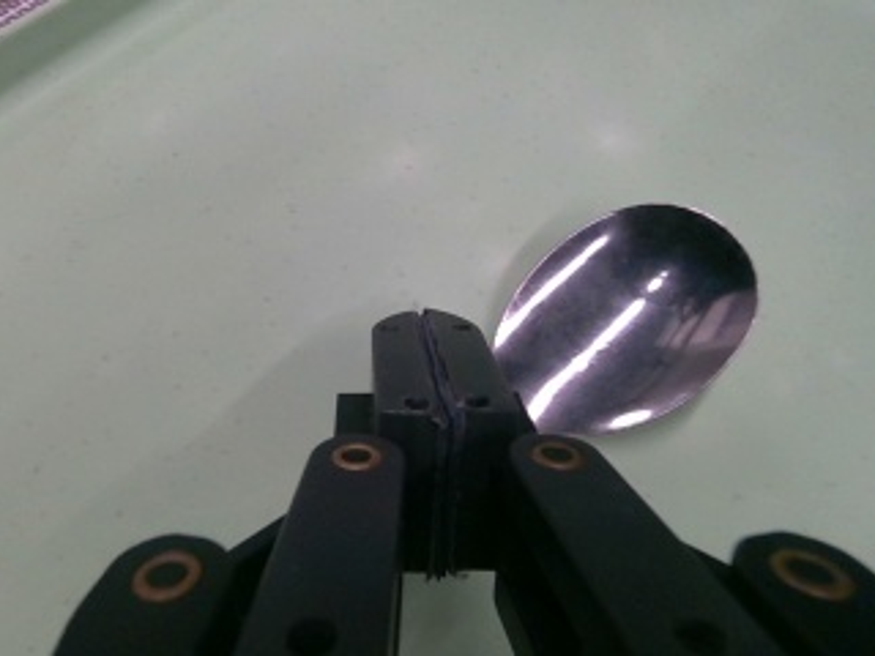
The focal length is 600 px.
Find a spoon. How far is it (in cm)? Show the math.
Location: (630, 312)
Edges: (572, 236), (683, 402)
Apparent span = sqrt((683 - 572)^2 + (402 - 236)^2) = 200 px
Physical span: about 4.0 cm
Depth = focal length * physical span / apparent span = 600 * 4.0 / 200 = 12.0 cm
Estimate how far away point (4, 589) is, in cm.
10.1
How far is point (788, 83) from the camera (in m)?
0.15
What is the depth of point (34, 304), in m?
0.12
